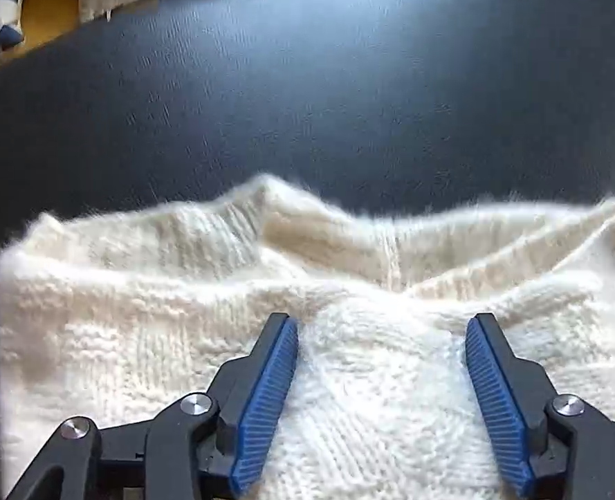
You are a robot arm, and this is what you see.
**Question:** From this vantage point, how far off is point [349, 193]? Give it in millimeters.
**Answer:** Estimated at 183 mm.

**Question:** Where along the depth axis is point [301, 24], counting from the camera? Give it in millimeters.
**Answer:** 226 mm from the camera.

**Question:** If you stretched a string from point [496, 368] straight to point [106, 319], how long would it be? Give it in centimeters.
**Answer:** 11.9 cm

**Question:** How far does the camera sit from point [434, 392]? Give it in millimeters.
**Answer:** Maybe 115 mm.

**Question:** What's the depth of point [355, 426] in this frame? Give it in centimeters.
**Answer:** Looks like 11.2 cm.

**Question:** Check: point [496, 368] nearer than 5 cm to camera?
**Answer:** no

